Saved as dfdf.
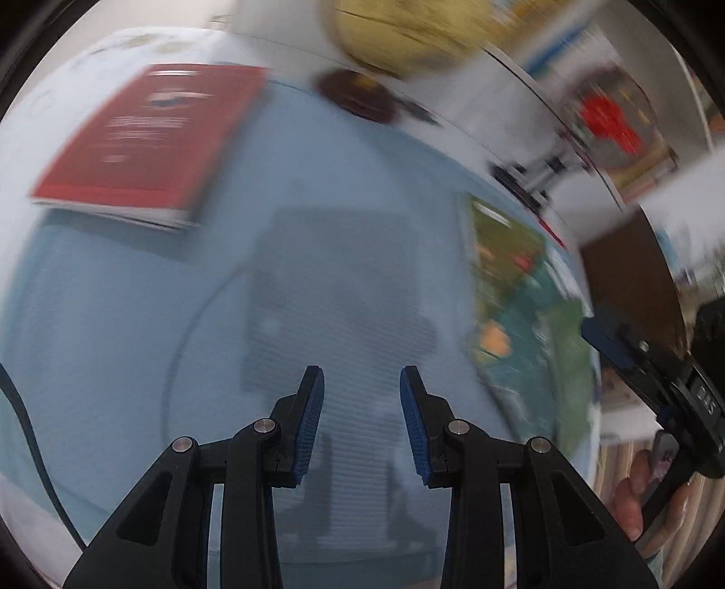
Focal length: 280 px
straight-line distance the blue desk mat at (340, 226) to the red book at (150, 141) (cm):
18
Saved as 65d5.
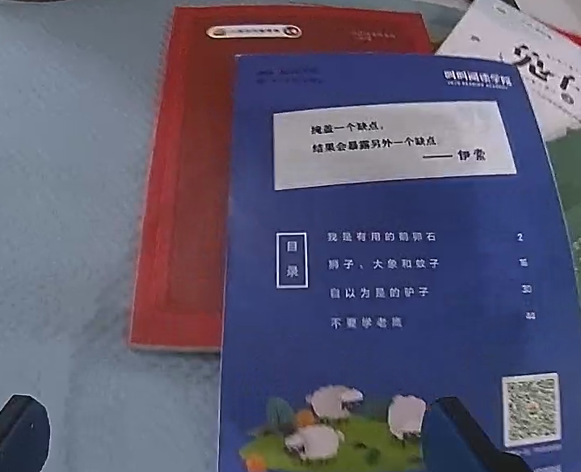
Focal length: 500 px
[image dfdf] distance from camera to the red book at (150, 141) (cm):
14
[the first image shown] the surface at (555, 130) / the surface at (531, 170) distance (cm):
13
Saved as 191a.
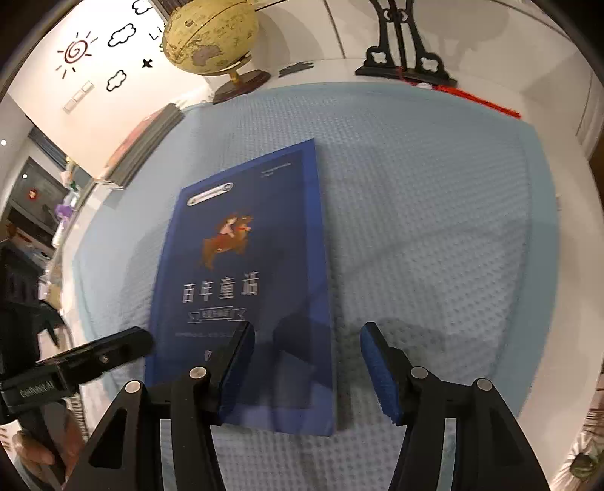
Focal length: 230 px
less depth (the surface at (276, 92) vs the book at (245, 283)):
book at (245, 283)
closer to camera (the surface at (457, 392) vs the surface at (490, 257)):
surface at (457, 392)
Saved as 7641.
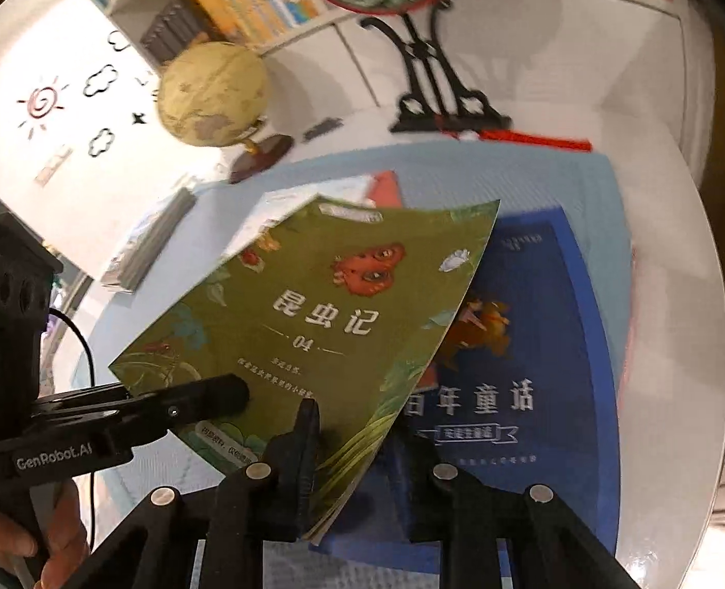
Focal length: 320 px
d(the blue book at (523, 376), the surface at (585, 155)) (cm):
24
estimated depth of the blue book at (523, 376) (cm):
15
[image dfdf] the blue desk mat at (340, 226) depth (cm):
22
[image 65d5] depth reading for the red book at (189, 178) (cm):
24
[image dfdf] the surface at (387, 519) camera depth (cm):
16
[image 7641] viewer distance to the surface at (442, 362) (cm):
17
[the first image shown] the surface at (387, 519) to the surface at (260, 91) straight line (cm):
43
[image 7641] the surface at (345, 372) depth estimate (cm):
15
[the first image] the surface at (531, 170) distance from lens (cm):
39
